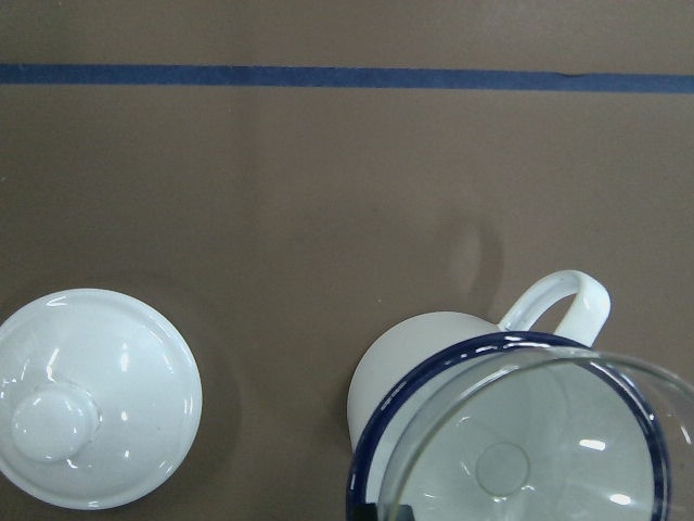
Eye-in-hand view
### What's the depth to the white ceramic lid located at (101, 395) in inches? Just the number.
8.9

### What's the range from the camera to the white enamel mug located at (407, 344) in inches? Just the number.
9.0

